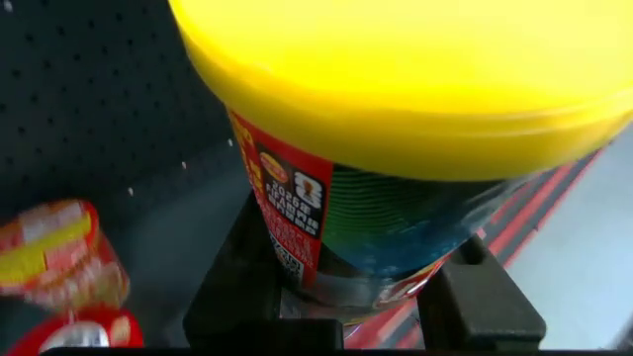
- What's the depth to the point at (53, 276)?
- 266 millimetres
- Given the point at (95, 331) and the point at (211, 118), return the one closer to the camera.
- The point at (95, 331)
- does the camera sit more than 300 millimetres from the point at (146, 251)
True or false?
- True
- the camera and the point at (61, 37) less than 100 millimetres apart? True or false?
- False
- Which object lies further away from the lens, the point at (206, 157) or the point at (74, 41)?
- The point at (206, 157)
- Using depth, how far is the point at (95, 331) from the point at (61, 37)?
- 250 millimetres
